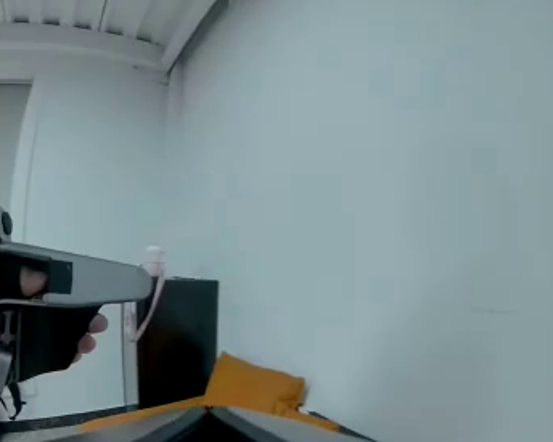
**In this picture, how far from the camera is the spot at x=114, y=341? No need to be exact. Tell me briefly.**
Looks like 114 centimetres.

**Depth of the spot at x=177, y=401 from the viewer? No need to be exact. Tell me briefly.**
About 82 centimetres.

**Give an estimate of the distance between the spot at x=122, y=119 and the spot at x=177, y=401. No need to be exact. Tell me briefly.**
About 183 centimetres, straight-line.

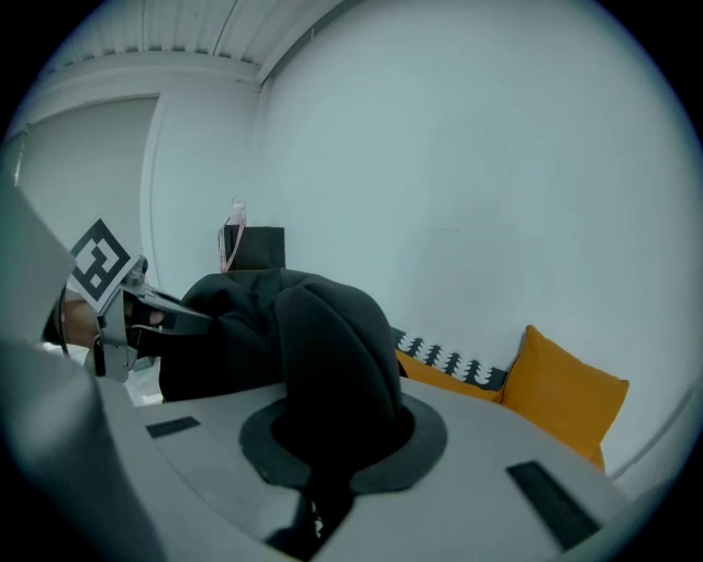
**In this picture, how far from the camera is the spot at x=411, y=325? No need to be exact. Tell me briefly.**
Looks like 56 centimetres.

**Depth of the spot at x=497, y=292 from the viewer? No need to be exact. Tell me briefly.**
About 36 centimetres.

**Give an estimate of the distance between the spot at x=425, y=195 and the spot at x=497, y=292. No need to be exact. Tell me briefly.**
About 35 centimetres, straight-line.

